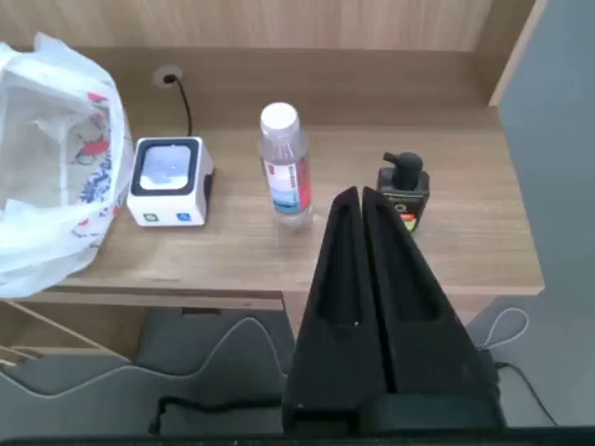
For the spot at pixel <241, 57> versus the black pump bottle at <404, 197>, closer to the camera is the black pump bottle at <404, 197>.
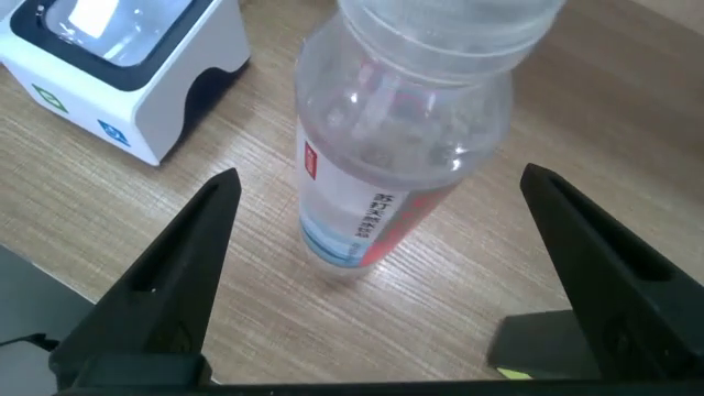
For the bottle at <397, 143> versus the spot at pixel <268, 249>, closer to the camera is the bottle at <397, 143>.
